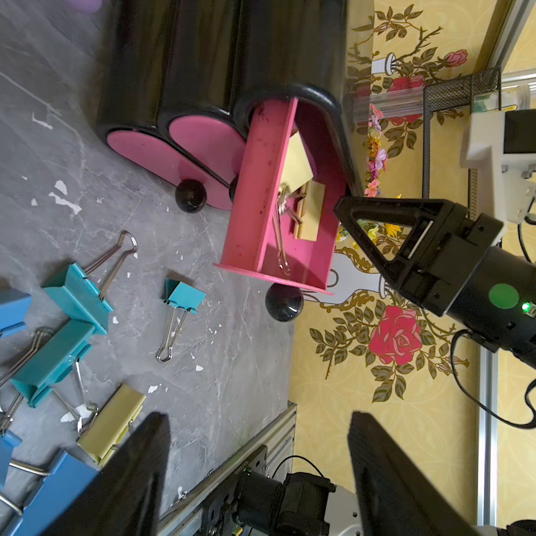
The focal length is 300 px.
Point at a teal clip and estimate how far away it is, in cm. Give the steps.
Position in the image: (66, 349)
Edge pixels: (42, 347), (69, 372)
Apparent span = sqrt((69 - 42)**2 + (372 - 347)**2) = 37 px
Physical span ~ 2.6 cm
Depth = focal length * physical span / apparent span = 300 * 2.6 / 37 = 21.1 cm
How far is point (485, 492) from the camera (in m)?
0.564
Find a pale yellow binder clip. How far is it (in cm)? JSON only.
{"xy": [111, 425], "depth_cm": 23.9}
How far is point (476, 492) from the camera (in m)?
0.589
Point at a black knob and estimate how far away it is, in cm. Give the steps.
Position in the image: (284, 298)
Edge pixels: (265, 299), (302, 307)
Apparent span = sqrt((302 - 265)**2 + (307 - 299)**2) = 38 px
Physical span ~ 2.8 cm
Depth = focal length * physical span / apparent span = 300 * 2.8 / 38 = 22.1 cm
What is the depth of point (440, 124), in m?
0.730
